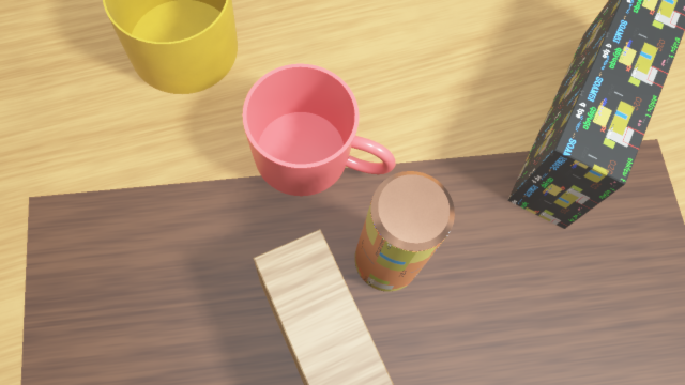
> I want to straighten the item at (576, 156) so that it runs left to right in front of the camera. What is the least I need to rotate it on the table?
Approximately 62°.
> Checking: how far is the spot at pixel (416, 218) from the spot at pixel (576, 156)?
Approximately 13.3 cm.
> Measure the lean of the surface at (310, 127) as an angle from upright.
Approximately 90°.
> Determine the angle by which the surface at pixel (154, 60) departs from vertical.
Approximately 1°.
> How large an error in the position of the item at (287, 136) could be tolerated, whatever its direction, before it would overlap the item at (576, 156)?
Approximately 10.3 cm.
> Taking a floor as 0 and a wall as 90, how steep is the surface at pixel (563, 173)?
Approximately 90°.
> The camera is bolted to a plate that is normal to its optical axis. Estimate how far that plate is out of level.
Approximately 20°.
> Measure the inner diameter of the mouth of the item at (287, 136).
Approximately 8.2 cm.
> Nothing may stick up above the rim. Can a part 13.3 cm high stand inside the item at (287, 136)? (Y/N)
N.
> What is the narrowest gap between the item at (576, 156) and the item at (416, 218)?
Approximately 9.2 cm.
